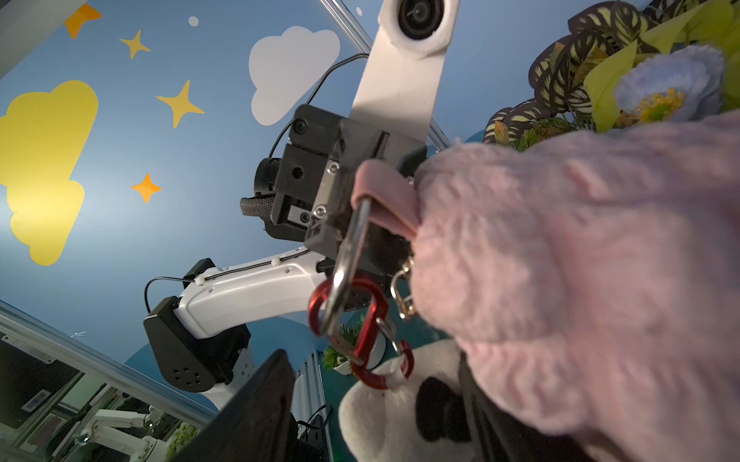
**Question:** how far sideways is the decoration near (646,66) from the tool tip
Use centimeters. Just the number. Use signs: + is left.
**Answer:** -18.4

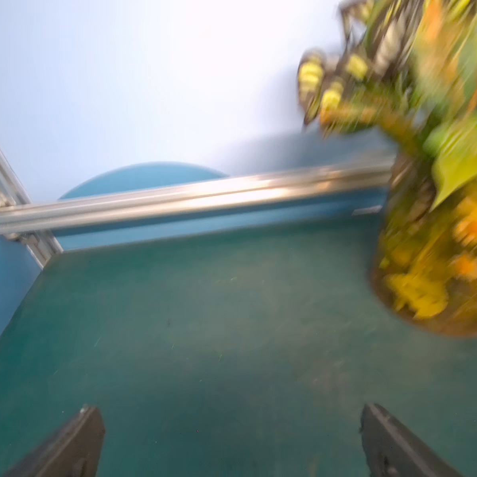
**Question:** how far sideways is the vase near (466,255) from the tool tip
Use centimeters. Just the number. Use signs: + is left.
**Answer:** -19.9

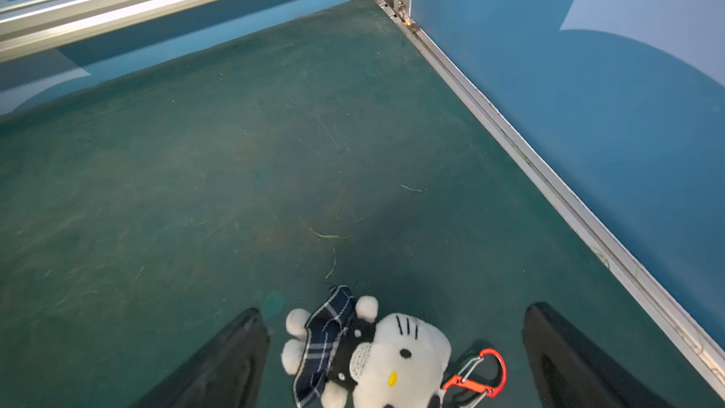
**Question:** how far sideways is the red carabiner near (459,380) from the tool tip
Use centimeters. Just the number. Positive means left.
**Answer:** -4.2

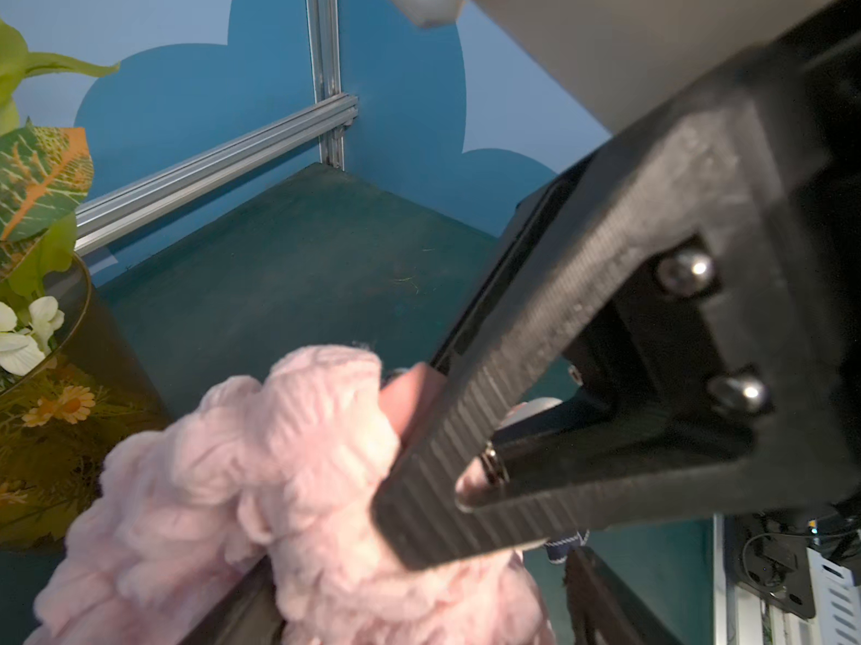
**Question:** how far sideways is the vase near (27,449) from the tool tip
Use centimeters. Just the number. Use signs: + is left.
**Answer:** 22.5

